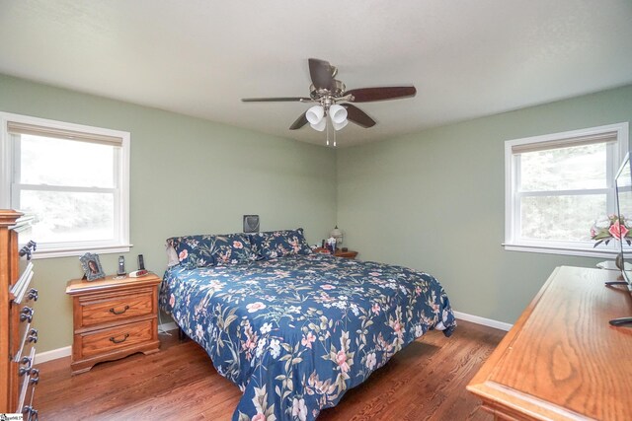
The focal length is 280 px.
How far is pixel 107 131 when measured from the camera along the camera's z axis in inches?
107

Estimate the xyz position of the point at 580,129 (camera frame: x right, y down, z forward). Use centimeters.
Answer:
(252, -77, 266)

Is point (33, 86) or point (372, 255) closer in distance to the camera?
point (33, 86)

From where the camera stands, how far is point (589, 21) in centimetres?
161

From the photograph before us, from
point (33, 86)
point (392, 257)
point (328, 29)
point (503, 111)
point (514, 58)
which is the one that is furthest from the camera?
point (392, 257)

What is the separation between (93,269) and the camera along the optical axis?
2543 mm

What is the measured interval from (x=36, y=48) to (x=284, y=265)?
99.9 inches

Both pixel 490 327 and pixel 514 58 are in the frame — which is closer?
pixel 514 58

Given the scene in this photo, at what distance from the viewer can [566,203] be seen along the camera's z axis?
9.28 ft

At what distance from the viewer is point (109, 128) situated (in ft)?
8.99

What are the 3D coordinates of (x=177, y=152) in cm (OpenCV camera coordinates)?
(-157, -66, 317)

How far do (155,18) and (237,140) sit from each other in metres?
2.06

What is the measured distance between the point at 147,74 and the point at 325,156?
2914 millimetres

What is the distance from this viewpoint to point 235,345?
1.66m

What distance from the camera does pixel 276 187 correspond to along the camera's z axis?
407 cm

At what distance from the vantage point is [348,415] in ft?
5.83

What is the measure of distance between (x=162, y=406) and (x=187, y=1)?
8.09 feet

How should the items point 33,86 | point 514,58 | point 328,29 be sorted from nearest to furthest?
point 328,29
point 514,58
point 33,86

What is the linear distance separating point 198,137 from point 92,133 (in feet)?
3.30

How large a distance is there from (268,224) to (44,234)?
228cm

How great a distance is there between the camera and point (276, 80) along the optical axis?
2.34 meters

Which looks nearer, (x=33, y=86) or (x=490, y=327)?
(x=33, y=86)

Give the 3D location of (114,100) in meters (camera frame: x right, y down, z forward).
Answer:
(-2.00, -1.10, 2.77)
